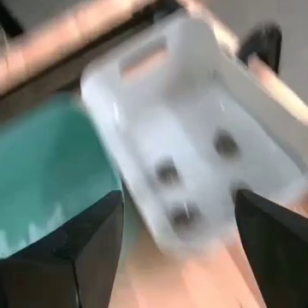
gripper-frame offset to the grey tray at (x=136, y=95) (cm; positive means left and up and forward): [3.4, 1.0, 20.6]
